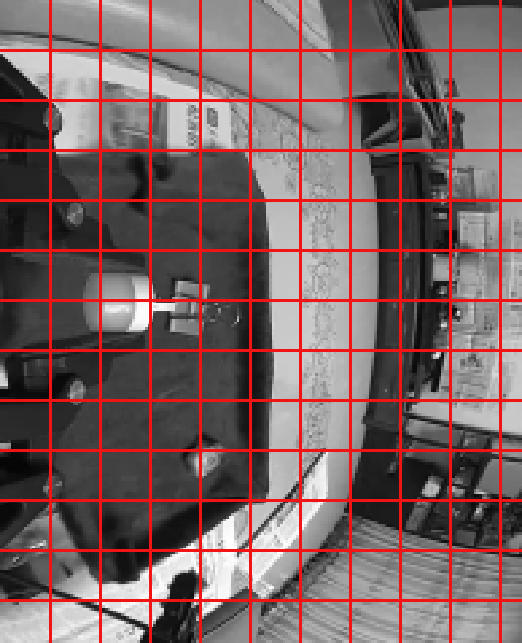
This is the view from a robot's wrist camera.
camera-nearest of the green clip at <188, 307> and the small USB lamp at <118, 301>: The small USB lamp.
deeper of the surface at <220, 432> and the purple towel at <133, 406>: The surface at <220, 432>.
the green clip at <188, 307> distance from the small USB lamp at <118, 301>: 13.6 centimetres.
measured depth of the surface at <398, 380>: 195.0 centimetres.
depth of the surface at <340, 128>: 140.6 centimetres.
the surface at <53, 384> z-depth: 6.3 centimetres.
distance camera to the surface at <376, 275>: 191.5 centimetres.
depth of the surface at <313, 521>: 188.6 centimetres.
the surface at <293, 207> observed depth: 36.9 centimetres.
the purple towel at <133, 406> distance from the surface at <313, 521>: 220.7 centimetres.
